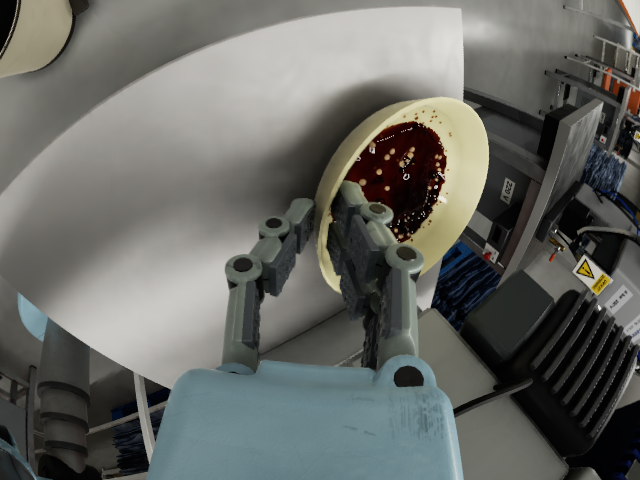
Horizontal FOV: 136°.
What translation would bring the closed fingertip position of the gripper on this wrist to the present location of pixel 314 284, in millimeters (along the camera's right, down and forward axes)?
(-6, 45, 69)

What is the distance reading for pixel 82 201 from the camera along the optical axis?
0.094 m

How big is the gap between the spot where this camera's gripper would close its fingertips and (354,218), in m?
0.037

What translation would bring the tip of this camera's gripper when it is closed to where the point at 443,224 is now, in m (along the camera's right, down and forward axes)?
(0.107, -0.004, 0.074)

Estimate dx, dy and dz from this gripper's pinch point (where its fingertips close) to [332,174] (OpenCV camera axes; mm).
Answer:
(5, -22, -19)

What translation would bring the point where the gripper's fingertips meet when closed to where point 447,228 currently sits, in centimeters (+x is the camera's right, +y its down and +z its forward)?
(11.0, 0.0, 7.2)

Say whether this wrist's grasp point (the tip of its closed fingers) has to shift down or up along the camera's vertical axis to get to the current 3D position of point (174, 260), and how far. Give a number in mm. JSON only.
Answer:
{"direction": "down", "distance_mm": 22}

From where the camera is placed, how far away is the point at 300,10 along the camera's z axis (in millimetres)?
642

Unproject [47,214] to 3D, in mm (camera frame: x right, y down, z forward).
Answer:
(-135, -13, 85)

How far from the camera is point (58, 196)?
0.085 meters

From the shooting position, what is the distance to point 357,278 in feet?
0.392

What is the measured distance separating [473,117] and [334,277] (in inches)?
5.37

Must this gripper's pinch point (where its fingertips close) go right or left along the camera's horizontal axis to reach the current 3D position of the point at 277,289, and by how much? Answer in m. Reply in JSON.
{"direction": "left", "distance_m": 0.019}

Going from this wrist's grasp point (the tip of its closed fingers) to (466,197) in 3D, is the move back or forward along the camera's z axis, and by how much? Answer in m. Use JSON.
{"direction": "forward", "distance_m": 0.056}

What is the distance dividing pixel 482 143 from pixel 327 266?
13.9cm

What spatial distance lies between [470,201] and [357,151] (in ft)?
0.456

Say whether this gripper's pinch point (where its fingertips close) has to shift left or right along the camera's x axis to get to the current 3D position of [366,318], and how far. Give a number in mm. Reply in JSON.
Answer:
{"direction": "right", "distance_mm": 19}

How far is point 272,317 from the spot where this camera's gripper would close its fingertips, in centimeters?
11.0

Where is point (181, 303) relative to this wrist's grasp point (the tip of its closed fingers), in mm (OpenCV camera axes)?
(-94, 52, 15)

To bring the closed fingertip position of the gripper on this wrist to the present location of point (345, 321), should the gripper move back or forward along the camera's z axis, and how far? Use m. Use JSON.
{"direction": "forward", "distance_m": 0.101}
